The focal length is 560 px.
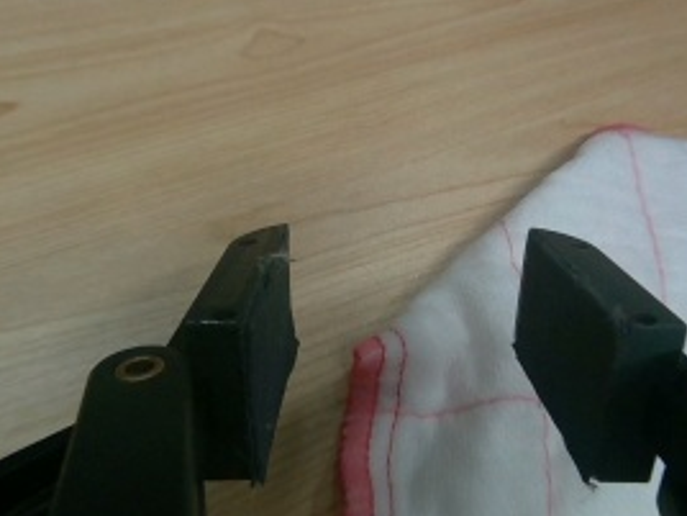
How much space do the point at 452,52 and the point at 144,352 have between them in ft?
0.502

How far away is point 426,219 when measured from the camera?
15.4 cm

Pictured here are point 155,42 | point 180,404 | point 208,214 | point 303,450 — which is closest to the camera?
point 180,404

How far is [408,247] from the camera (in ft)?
0.487

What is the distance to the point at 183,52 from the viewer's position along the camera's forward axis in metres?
0.166

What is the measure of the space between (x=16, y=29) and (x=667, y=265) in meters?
0.201

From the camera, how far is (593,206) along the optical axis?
0.544ft

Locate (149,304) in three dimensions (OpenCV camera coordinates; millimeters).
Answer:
(-45, 11, 130)

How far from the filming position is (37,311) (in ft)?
0.409

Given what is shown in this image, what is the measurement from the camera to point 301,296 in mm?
137

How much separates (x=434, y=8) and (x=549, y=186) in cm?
7.8

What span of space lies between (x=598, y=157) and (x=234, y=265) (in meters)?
0.135

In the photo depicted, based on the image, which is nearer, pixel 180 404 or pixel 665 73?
pixel 180 404

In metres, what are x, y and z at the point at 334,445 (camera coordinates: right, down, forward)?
(-0.002, 0.041, 0.122)

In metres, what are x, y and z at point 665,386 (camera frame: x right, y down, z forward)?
(0.042, 0.017, 0.072)

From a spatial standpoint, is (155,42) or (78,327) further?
(155,42)

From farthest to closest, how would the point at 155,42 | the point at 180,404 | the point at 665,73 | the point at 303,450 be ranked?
the point at 665,73
the point at 155,42
the point at 303,450
the point at 180,404

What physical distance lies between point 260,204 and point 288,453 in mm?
63

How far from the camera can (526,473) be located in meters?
0.126

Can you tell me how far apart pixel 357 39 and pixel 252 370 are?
0.137m

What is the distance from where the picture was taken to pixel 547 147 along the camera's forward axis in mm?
174

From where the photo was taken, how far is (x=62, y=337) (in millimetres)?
123

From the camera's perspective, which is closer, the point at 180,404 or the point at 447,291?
the point at 180,404
